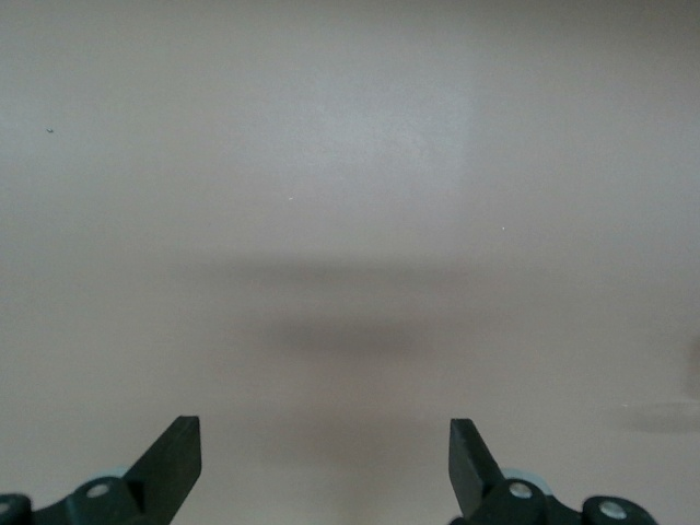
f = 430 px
Prompt: Could you figure out which of the spot at (421,481) and the spot at (527,170) is farther away?
Response: spot at (421,481)

Prompt: Can you tell how far the spot at (23,323) is from the camera (inches)? Leave out the unit.
Response: 22.5

Prompt: How far is the spot at (38,303) from the spot at (527,170) (inches)? Leave out the unit.
Response: 26.1

Prompt: How far does the camera sit from the spot at (375,380) (inches)? Leave out the unit.
Response: 22.8

Prompt: Quick one: depth of the spot at (471,465) (inches)? Leave out the unit.
Response: 4.7

Prompt: I'd like the distance from the camera to the spot at (38,303). (in inches) Leave out the unit.
Response: 22.3

Prompt: Is the spot at (255,462) out past 50 inches from the camera? True or false?
Response: false

Prompt: Distance from the spot at (23,323) to the spot at (375,380) (inches)? Leave out the unit.
Response: 19.1

